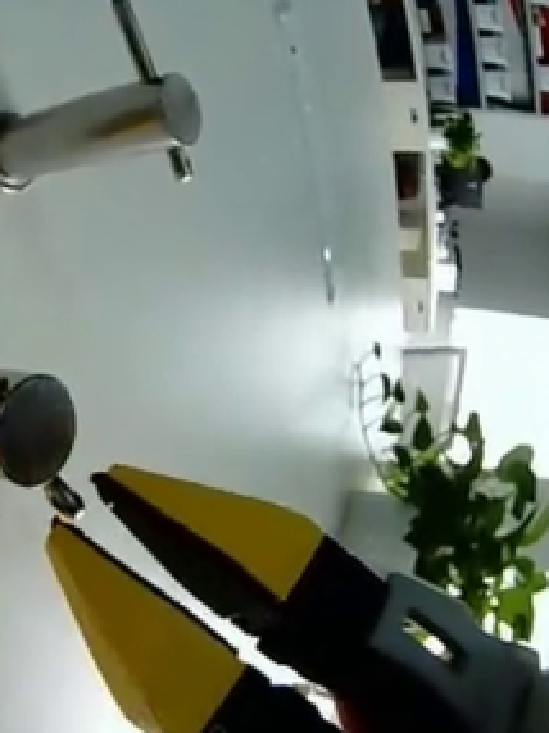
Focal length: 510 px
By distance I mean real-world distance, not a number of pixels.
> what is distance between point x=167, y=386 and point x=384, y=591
Roughly 6.2 in.
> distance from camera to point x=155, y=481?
Around 4.0 in.
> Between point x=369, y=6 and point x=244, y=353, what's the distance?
About 186.0 in, straight-line.
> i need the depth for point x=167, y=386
Looks like 9.4 in.
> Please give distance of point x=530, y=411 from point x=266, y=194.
About 139.7 in, straight-line.
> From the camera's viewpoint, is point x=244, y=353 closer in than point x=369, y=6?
Yes
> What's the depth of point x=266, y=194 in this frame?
Approximately 13.3 in.
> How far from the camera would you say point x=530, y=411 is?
The camera is 131.1 in from point x=530, y=411.
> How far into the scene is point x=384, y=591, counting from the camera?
Its depth is about 4.3 in.
